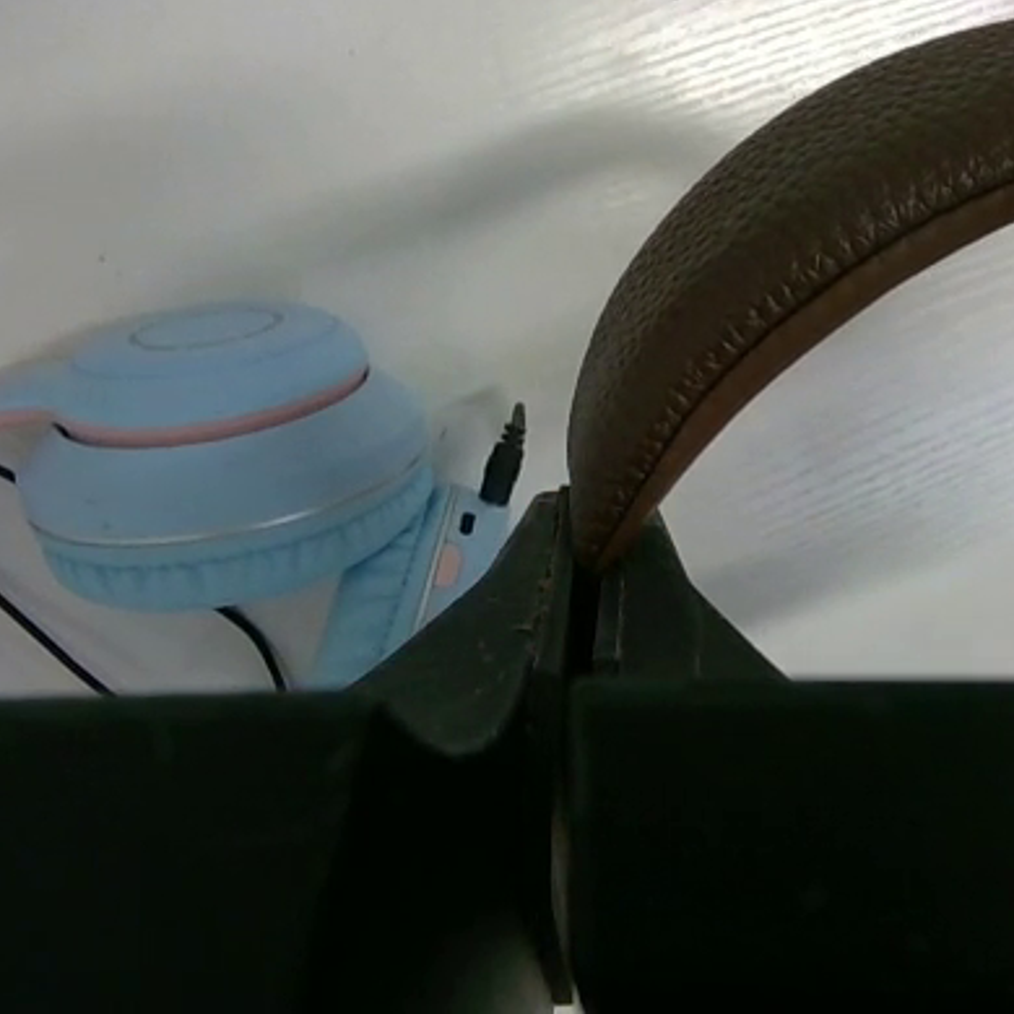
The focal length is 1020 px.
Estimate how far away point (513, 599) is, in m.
0.102
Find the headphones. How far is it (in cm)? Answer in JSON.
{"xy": [227, 461], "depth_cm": 21.0}
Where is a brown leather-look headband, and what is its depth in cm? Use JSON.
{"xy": [971, 131], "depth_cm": 10.0}
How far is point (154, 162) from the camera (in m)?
0.260
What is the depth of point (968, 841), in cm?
3.1
